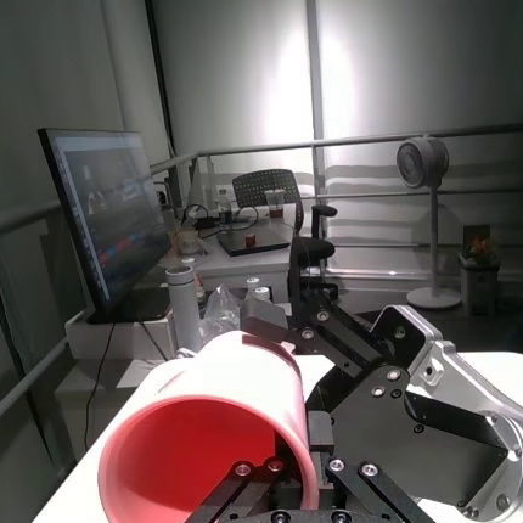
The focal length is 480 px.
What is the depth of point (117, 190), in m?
1.187
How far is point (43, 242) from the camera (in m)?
1.239
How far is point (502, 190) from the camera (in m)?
3.057
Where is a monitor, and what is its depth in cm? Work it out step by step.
Location: (99, 169)
Opposite edges: (88, 132), (136, 281)
Size in pixels = √((136 - 88)² + (281 - 132)²) = 157 px
Real size ≈ 36.0 cm
Depth = focal length · real size / size in pixels = 480 · 36.0 / 157 = 110.1 cm
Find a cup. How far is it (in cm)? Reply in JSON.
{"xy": [190, 414], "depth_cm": 20.7}
